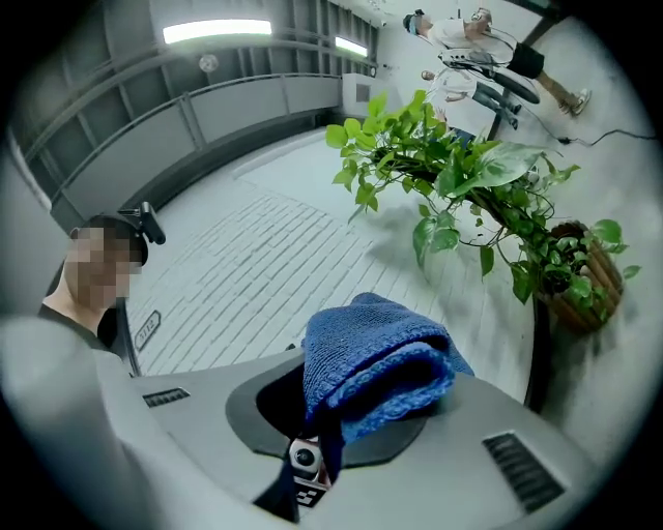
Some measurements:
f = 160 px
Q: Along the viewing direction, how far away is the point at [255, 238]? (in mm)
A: About 862 mm.
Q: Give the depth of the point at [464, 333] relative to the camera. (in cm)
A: About 54.6 cm.
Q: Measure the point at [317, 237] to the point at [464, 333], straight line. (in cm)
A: About 87.0 cm.
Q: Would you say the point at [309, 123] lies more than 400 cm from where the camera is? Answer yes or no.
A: No.
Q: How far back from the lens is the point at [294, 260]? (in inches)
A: About 30.4 in.
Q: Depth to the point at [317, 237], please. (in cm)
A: About 85.1 cm.
